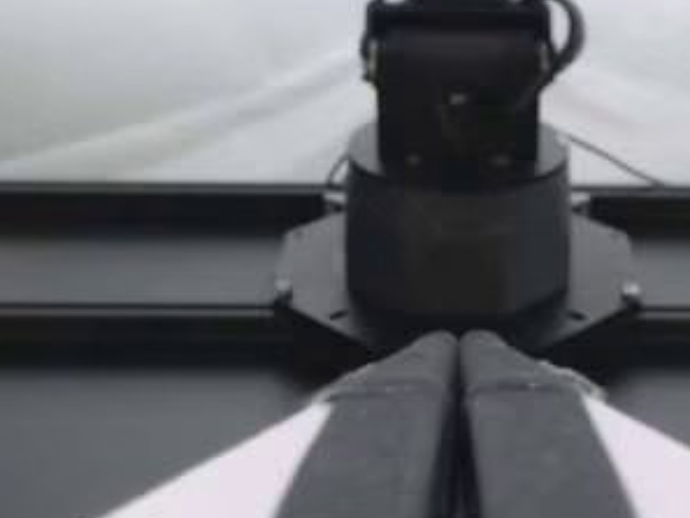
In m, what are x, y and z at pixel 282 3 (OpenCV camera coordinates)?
(-0.043, -0.179, 1.054)

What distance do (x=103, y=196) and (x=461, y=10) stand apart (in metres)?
0.356

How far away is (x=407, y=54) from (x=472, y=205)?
0.091 m

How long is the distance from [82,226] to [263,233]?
4.49 inches

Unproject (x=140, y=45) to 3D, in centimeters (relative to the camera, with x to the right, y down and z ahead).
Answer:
(-14.4, -15.2, 107.5)

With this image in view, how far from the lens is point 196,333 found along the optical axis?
2.604 ft

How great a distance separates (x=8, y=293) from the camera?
2.810ft

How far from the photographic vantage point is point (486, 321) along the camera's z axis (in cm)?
76.0

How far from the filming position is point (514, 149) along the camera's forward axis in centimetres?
72.4

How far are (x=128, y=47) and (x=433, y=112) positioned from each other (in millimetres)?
431

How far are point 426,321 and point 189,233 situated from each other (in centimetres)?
21.3

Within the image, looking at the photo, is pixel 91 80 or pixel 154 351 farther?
pixel 91 80

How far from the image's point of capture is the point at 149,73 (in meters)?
1.084

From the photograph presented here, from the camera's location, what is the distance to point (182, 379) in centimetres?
76.2

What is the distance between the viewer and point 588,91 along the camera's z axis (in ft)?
3.520

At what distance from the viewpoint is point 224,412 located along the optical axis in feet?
2.398

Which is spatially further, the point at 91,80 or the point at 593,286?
the point at 91,80

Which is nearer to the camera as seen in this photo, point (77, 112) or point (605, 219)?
point (605, 219)

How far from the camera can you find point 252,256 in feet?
2.901

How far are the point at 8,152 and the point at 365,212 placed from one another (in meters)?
0.450

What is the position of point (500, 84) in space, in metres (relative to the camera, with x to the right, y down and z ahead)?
(0.071, -0.080, 0.677)
